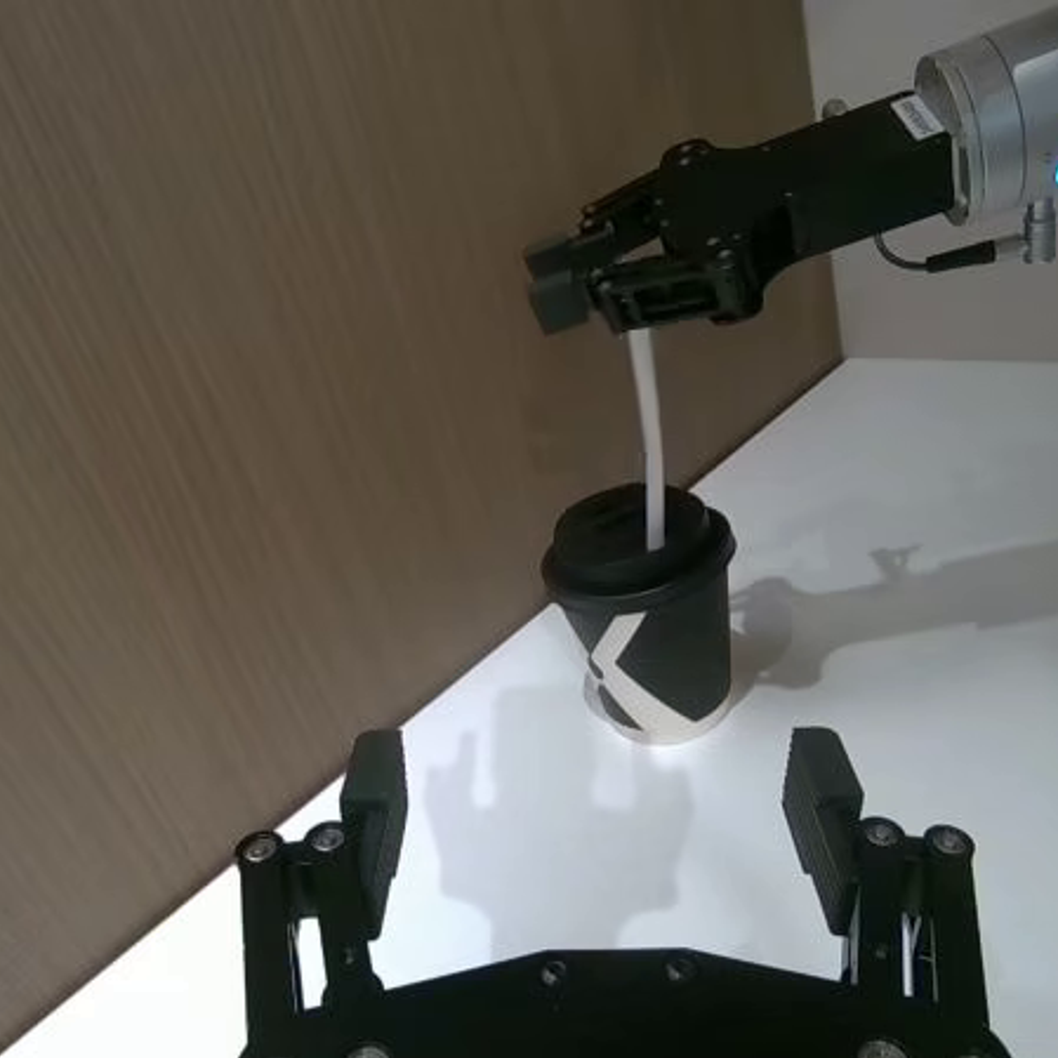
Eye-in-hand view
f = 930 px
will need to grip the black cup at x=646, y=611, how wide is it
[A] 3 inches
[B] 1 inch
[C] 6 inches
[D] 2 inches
A
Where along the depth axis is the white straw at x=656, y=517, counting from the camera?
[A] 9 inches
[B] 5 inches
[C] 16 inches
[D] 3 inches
C
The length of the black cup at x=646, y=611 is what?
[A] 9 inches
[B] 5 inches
B
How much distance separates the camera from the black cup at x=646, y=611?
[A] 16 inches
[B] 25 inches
A
